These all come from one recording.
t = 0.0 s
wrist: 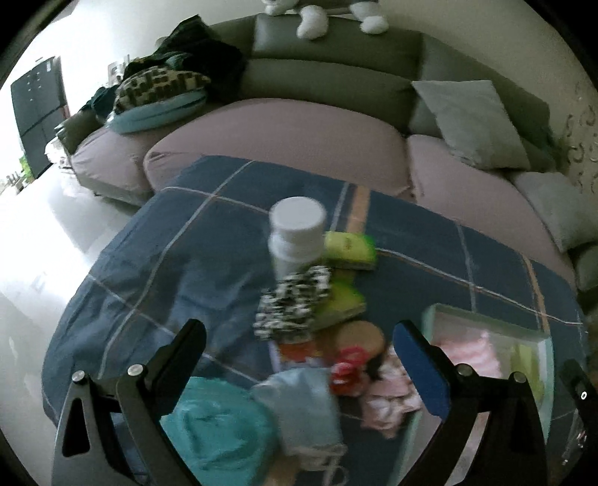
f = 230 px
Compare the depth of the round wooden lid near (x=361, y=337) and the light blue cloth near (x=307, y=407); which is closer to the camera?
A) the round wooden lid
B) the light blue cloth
B) the light blue cloth

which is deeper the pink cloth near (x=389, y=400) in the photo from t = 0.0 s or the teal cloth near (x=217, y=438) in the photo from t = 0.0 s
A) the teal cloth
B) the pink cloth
B) the pink cloth

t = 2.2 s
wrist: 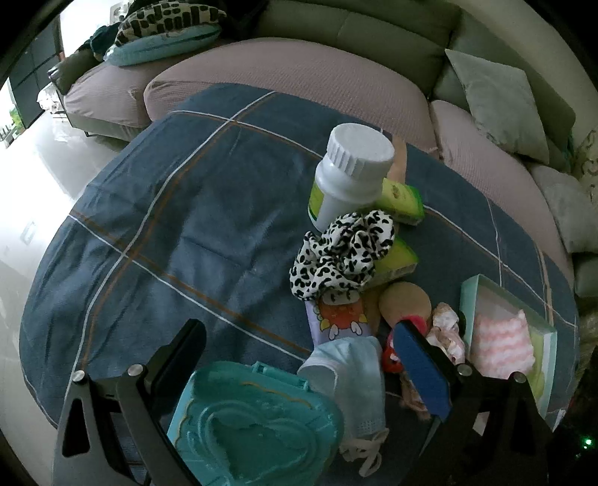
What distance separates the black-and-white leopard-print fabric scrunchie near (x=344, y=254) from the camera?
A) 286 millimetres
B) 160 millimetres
B) 160 millimetres

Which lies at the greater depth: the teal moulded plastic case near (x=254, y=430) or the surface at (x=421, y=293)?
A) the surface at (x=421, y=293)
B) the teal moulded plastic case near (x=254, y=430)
A) the surface at (x=421, y=293)

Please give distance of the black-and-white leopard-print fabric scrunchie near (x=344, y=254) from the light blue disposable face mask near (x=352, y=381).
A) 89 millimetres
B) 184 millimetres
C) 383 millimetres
A) 89 millimetres

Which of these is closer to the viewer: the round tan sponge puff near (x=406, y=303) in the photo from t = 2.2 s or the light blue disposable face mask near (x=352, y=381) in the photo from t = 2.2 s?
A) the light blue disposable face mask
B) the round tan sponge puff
A) the light blue disposable face mask

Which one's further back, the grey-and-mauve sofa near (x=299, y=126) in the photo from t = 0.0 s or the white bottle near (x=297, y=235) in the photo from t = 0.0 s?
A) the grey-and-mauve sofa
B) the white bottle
A) the grey-and-mauve sofa

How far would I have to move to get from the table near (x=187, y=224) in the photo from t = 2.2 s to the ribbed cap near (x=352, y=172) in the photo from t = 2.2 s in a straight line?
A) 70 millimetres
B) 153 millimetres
B) 153 millimetres

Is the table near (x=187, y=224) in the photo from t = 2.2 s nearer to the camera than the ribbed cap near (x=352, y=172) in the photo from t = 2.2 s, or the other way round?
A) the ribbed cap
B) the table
A) the ribbed cap

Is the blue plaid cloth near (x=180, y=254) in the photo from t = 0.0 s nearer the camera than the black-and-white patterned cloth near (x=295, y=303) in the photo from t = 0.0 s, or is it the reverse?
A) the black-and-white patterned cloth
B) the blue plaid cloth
A) the black-and-white patterned cloth

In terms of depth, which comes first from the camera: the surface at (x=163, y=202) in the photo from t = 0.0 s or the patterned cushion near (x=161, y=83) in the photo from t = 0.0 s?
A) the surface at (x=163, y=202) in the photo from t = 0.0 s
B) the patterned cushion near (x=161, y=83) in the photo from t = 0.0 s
A) the surface at (x=163, y=202) in the photo from t = 0.0 s

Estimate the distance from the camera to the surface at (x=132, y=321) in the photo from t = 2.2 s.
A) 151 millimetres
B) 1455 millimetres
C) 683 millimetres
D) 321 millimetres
A) 151 millimetres

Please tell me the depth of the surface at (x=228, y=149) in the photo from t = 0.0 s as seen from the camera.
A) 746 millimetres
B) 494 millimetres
B) 494 millimetres

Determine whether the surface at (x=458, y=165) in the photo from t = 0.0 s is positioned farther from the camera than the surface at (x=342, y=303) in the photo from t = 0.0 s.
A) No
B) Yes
B) Yes

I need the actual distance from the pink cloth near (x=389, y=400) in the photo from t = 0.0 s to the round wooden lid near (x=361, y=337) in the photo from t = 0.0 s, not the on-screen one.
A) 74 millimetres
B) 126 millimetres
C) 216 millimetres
A) 74 millimetres

